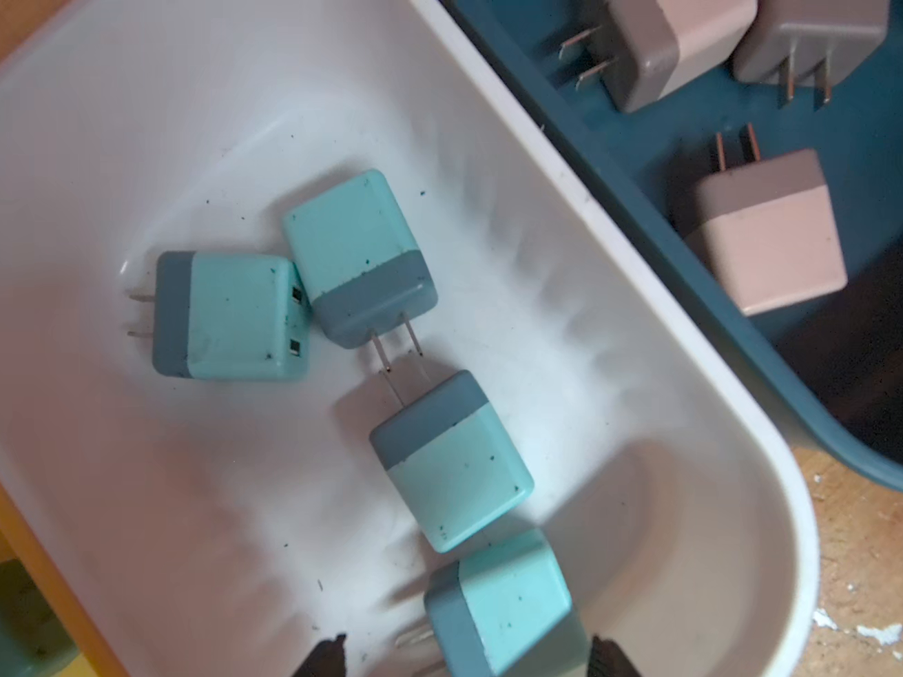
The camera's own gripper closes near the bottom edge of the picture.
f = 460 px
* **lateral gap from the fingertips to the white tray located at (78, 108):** left by 12 centimeters
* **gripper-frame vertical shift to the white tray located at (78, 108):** up by 10 centimeters
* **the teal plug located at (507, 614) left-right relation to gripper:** right
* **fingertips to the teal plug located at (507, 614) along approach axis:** 4 centimeters
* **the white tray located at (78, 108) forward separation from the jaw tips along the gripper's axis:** 10 centimeters
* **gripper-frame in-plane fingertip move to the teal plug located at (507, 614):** right by 2 centimeters; down by 4 centimeters
